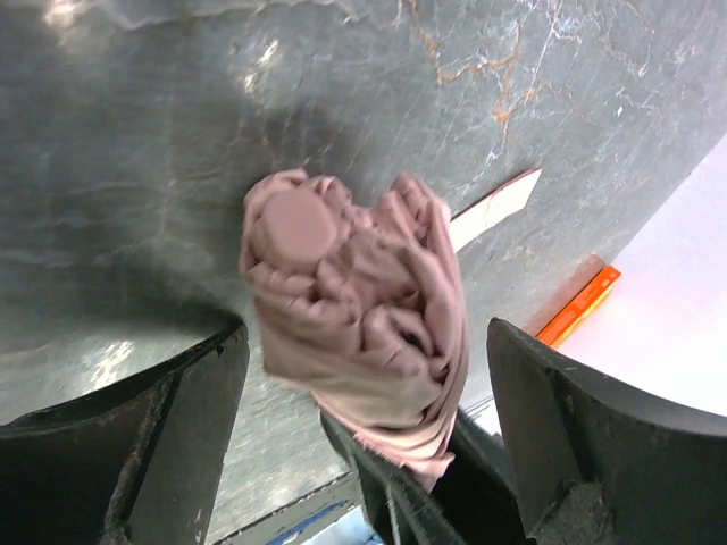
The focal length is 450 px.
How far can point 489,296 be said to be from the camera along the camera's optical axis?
33.4 centimetres

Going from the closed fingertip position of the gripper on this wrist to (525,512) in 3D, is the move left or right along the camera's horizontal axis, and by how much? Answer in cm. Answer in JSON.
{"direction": "right", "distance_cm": 4.2}

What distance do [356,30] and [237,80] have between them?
0.104ft

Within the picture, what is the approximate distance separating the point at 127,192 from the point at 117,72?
2.5 centimetres

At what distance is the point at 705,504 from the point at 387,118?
0.367 ft

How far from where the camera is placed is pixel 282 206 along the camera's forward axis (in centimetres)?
10.7

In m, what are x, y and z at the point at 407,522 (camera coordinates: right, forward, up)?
(0.013, 0.161, -0.091)

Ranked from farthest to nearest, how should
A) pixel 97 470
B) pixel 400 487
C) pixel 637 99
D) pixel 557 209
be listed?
pixel 557 209 > pixel 637 99 > pixel 400 487 > pixel 97 470

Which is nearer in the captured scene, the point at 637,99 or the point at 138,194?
the point at 138,194

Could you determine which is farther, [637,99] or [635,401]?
[637,99]

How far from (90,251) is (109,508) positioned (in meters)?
0.052

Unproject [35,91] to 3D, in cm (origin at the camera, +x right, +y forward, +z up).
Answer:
(-5.4, 7.1, 2.9)

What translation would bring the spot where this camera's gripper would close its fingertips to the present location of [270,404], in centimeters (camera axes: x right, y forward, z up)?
(-4.4, 5.4, -4.0)

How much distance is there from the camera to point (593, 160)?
29.1 cm

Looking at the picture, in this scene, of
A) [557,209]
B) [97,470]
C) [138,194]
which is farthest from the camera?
[557,209]

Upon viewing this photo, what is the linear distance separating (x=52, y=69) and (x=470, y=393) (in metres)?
0.561

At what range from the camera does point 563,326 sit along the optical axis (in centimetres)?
65.6

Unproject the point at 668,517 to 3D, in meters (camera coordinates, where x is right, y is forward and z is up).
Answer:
(0.042, 0.062, -0.034)

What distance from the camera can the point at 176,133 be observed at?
0.297 feet

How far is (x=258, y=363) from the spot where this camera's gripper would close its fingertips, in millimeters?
49

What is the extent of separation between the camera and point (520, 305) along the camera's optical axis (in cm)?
43.5

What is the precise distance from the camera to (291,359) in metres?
0.107

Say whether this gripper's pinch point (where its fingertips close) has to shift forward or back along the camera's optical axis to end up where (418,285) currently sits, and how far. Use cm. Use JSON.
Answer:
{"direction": "back", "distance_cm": 4.5}

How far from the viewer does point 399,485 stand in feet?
0.533

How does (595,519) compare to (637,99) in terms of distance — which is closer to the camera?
(595,519)

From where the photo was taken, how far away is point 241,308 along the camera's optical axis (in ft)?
0.467
